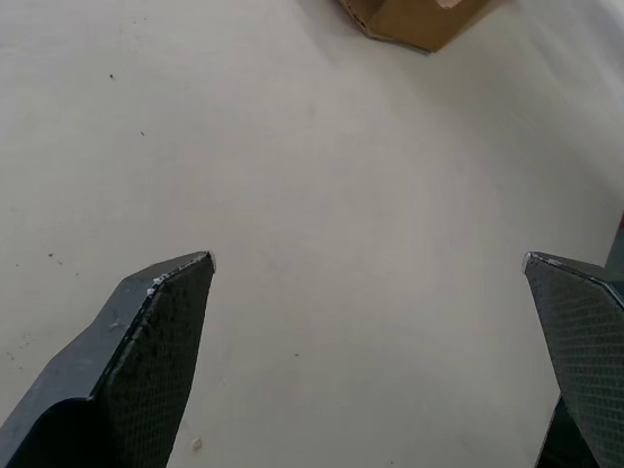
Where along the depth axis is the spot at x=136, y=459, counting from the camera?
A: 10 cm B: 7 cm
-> B
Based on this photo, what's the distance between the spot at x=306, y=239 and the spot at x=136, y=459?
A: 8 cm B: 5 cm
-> A
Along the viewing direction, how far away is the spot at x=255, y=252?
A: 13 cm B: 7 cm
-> A
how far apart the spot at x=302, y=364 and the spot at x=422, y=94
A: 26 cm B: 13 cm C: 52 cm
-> B
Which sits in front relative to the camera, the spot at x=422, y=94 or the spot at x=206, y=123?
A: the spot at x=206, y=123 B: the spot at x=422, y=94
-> A
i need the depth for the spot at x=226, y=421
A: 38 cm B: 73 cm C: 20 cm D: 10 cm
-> D
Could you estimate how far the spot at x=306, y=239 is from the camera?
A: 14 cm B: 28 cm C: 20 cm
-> A
